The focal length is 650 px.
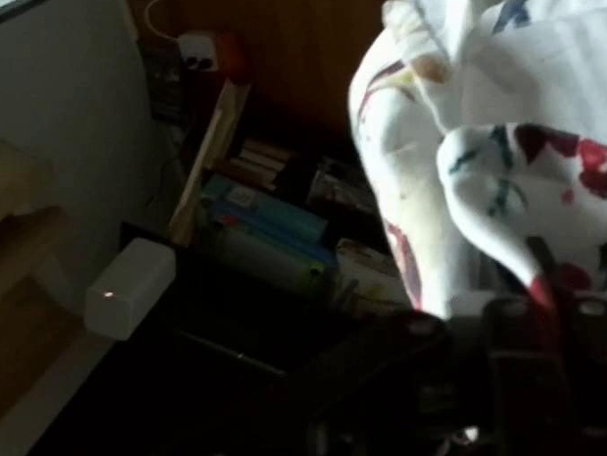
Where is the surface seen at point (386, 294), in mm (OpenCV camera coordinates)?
(208, 165, 1612)

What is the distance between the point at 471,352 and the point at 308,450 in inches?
1.64

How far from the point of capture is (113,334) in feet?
4.134

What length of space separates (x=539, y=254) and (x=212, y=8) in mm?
1707

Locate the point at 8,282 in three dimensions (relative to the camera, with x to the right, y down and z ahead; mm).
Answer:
(-456, 85, 1101)

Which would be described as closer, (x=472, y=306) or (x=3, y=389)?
(x=472, y=306)

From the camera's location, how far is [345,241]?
1.657 metres

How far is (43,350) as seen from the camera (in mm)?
1282

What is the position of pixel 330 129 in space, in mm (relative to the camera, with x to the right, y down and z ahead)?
(78, -276, 1825)

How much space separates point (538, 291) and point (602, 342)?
0.93 inches

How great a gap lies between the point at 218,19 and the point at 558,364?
1.756 m

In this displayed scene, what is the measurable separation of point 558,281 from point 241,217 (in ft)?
5.006

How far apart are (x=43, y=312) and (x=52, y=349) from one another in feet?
0.234

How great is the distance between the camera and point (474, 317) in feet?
0.427

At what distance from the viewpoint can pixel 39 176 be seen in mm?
1123

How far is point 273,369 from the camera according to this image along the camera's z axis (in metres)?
1.364

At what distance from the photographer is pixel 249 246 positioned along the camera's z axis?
1.653 m

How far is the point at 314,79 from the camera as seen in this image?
5.719 feet

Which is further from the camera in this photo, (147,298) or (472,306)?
(147,298)

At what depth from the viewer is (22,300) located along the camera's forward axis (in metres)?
1.261
